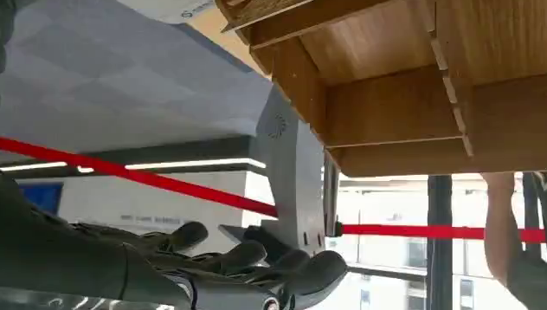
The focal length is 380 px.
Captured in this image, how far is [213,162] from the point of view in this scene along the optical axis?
3510 mm

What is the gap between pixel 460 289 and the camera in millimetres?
3038

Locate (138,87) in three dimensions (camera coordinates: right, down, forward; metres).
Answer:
(-0.912, -0.453, 2.481)

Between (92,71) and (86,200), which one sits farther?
(86,200)

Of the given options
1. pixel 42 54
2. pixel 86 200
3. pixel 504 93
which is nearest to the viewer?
pixel 504 93

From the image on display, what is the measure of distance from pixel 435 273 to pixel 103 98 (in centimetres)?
291.0

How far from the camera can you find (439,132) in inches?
9.69

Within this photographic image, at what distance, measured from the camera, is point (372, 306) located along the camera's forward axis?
3.433 m

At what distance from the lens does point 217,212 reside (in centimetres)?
330.2

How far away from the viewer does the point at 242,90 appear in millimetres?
2391

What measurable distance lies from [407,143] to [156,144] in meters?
3.938

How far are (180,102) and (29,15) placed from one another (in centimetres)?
112.4

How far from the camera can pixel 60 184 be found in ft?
15.767

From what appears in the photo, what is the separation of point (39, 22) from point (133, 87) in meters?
0.777

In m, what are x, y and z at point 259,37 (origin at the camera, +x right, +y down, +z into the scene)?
(-0.009, -0.071, 0.228)

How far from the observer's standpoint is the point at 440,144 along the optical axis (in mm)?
268

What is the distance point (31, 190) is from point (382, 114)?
5974 millimetres

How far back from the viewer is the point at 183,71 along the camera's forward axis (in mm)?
2192

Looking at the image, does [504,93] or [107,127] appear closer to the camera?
[504,93]

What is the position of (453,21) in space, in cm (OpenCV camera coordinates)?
(10.2, -7.6, 22.1)

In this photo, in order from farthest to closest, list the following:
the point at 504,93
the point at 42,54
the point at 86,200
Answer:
the point at 86,200, the point at 42,54, the point at 504,93

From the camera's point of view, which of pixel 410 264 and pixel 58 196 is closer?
pixel 410 264

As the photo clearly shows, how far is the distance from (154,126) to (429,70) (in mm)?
3319
